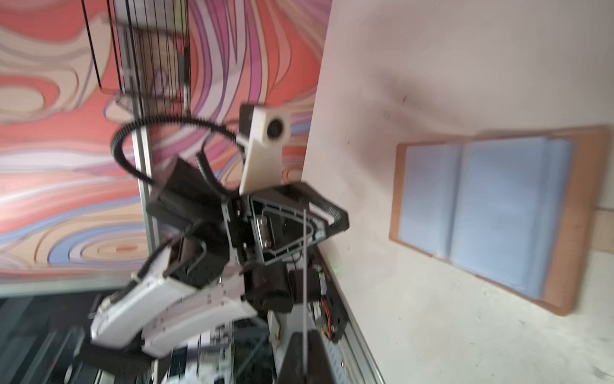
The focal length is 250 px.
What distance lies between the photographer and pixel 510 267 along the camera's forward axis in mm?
173

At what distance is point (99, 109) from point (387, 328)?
65.4cm

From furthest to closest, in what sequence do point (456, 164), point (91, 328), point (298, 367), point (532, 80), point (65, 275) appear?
point (65, 275)
point (91, 328)
point (456, 164)
point (532, 80)
point (298, 367)

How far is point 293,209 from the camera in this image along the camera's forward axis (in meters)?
0.226

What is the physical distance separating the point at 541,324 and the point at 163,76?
0.637m

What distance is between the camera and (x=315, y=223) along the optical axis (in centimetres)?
21.8

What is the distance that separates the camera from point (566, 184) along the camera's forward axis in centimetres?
15.1

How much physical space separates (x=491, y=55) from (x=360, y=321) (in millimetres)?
333

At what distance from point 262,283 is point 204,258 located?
0.127m

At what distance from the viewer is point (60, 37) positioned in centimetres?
46.4

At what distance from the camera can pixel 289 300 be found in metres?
0.427

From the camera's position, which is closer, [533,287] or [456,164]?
[533,287]

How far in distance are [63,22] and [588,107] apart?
71.2cm

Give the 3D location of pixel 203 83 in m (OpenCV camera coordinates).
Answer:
(-0.230, -0.224, 0.565)

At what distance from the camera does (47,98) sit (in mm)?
496

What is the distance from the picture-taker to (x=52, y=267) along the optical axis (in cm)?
64.9

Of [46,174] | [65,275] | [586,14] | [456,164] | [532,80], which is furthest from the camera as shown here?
[65,275]

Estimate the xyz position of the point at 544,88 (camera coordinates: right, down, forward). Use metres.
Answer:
(0.156, -0.064, 0.168)

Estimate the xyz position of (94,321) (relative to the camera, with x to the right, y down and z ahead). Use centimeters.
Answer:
(-33.2, 19.0, 38.3)

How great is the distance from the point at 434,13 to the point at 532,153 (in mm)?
172

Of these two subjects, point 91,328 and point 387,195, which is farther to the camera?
point 91,328

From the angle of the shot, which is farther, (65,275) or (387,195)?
(65,275)

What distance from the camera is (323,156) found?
1.713ft
